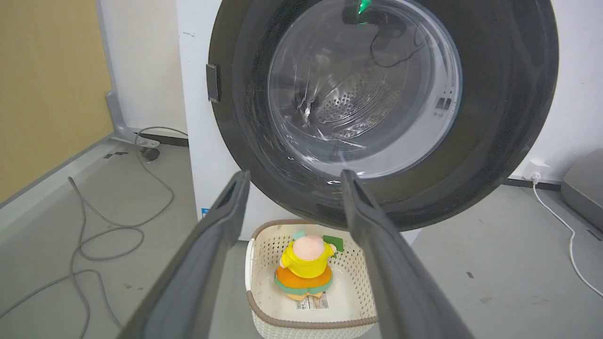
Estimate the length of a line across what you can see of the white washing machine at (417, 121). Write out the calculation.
Actual span ≈ 56.8 cm
Endpoints: (187, 121), (544, 121)
Span in the image = 544 - 187 = 357 px
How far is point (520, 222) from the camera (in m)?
0.932
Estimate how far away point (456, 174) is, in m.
0.384
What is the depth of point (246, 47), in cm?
37.2
